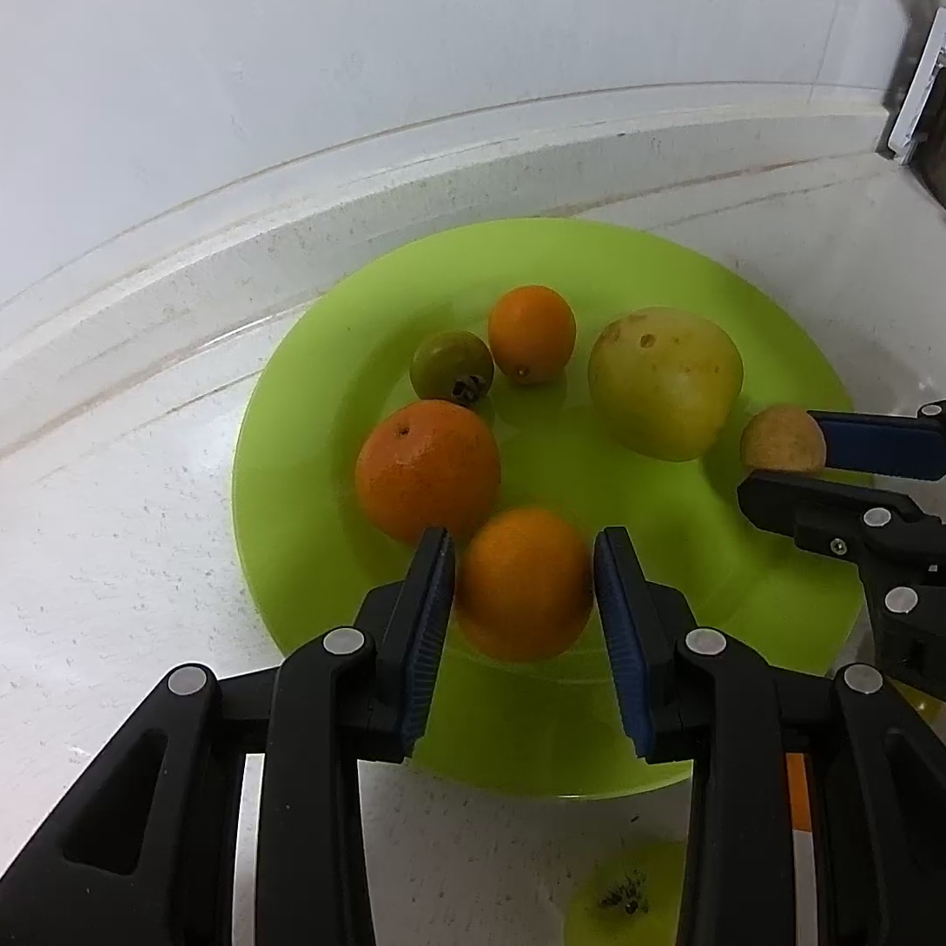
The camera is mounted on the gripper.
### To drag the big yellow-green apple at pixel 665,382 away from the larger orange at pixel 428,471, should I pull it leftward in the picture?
no

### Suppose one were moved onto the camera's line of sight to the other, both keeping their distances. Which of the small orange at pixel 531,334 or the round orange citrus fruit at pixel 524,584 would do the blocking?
the round orange citrus fruit

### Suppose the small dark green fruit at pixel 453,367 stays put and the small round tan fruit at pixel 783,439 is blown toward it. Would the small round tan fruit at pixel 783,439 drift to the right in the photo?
no

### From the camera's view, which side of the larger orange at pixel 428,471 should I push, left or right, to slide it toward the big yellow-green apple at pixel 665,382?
left

